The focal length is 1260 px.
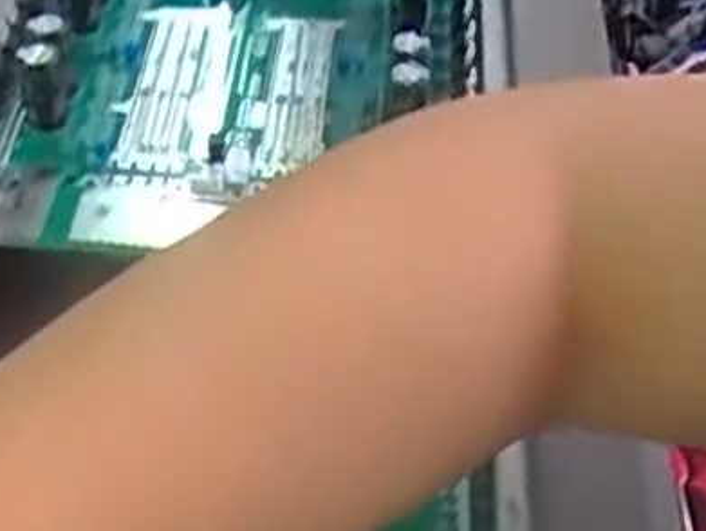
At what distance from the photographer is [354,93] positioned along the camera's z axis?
1.563 feet

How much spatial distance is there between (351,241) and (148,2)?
0.28 m

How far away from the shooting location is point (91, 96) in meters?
0.47

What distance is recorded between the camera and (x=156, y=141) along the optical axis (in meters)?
0.45

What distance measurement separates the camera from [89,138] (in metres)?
0.45

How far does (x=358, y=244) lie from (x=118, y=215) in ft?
0.60

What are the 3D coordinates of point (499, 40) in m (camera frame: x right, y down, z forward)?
(0.056, -0.086, 0.485)

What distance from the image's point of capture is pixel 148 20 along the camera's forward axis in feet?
1.64

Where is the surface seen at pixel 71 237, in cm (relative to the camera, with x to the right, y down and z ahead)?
(-9.5, -0.9, 42.1)

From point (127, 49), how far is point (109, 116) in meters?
0.04

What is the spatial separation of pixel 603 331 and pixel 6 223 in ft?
0.78

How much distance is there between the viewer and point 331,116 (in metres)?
0.47

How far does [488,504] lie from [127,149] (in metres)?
0.19

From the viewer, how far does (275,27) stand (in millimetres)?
515

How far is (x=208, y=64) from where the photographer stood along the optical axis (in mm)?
489

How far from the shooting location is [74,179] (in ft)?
1.44

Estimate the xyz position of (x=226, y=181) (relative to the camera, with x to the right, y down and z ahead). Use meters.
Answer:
(-0.043, -0.029, 0.431)
